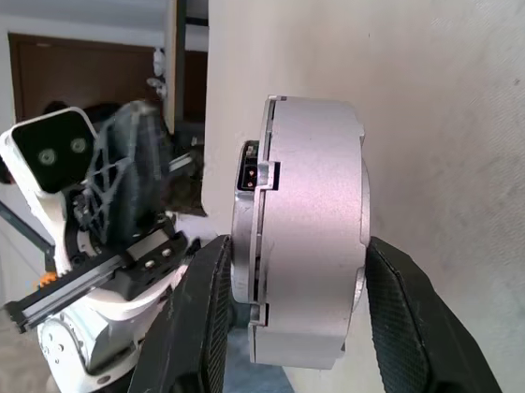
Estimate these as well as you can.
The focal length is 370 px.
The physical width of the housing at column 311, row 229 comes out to 3.2 cm.
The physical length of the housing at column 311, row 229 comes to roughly 7.6 cm.
